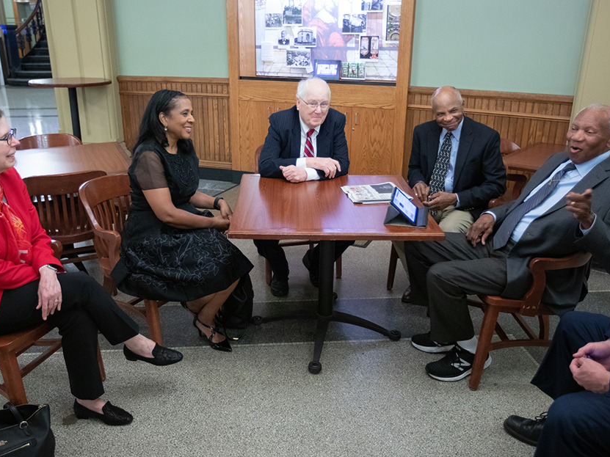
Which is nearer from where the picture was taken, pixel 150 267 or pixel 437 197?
pixel 150 267

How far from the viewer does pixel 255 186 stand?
2906mm

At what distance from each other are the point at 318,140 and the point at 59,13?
3969 mm

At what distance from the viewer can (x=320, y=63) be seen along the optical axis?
519 centimetres

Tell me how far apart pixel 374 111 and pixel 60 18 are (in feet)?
11.6

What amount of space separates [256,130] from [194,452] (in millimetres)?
4014

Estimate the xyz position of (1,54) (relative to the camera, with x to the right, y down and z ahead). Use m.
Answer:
(-8.17, -4.68, 13.46)

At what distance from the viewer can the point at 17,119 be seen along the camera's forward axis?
9001 mm

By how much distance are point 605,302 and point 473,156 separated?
136 centimetres

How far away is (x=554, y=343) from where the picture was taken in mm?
2082

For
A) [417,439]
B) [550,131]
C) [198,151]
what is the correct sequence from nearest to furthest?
[417,439], [550,131], [198,151]

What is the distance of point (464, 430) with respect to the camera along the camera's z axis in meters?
2.23

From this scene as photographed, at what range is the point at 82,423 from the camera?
222 centimetres

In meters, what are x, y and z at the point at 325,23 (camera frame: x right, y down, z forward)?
(0.20, -2.03, 5.06)

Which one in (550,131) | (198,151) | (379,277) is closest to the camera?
(379,277)

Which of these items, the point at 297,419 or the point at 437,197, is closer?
the point at 297,419

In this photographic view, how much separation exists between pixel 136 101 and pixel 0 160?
426cm

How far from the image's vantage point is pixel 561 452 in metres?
1.66

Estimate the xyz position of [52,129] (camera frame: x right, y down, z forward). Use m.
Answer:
(-4.23, -1.66, 8.42)

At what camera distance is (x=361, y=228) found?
228 centimetres

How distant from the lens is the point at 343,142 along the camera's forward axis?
327cm

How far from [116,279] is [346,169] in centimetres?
157

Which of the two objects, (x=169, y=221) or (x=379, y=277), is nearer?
(x=169, y=221)
